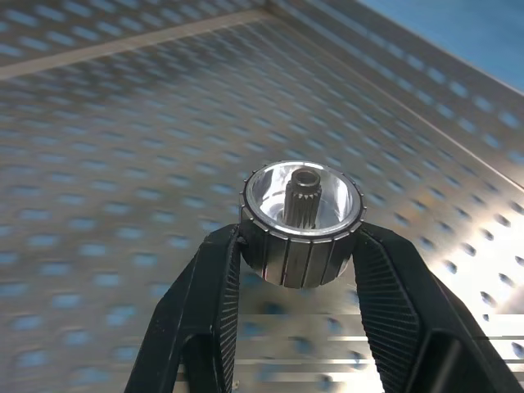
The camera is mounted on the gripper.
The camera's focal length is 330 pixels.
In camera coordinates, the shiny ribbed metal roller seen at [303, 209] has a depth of 3.5 inches.
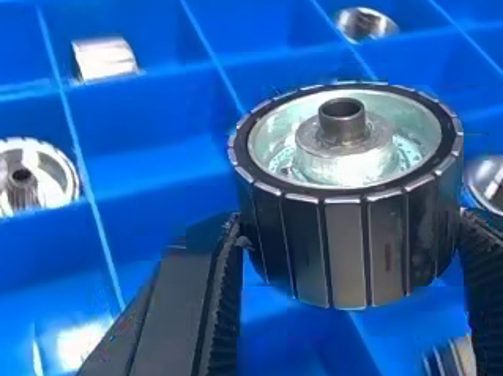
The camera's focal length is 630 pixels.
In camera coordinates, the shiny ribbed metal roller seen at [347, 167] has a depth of 3.5 inches.
